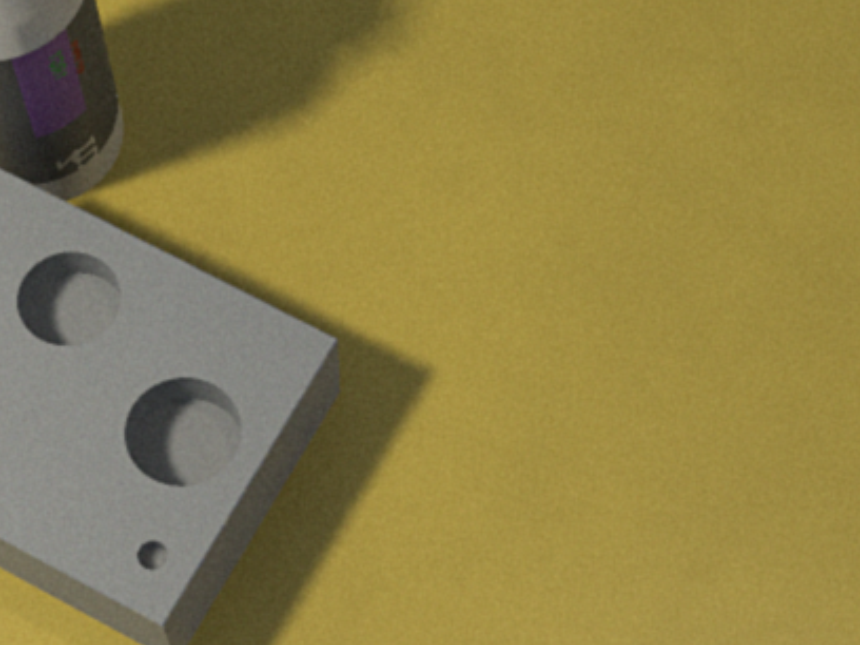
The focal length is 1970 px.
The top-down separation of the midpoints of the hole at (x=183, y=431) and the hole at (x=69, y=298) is 5 cm.
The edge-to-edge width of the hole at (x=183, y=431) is 3 cm.
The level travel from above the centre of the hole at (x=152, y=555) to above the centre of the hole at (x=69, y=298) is 8 cm.
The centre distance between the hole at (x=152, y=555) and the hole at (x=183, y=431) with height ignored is 4 cm.
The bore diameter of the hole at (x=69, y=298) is 3 cm.
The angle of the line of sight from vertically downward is 24°.
